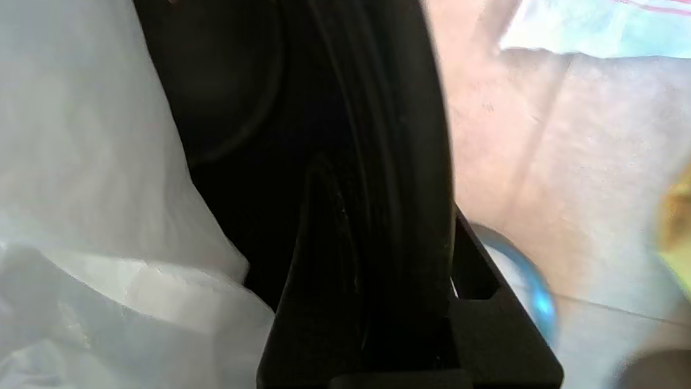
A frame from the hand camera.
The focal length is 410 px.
The point at 667,201 is at a depth of 39.0 centimeters.
The distance from the camera to the point at 474,84 is 33.8 centimeters.
Seen from the camera, the point at 539,106 lies at a depth of 35.0 centimeters.
Of the point at 617,86 and the point at 622,348, nearest the camera position is the point at 617,86.
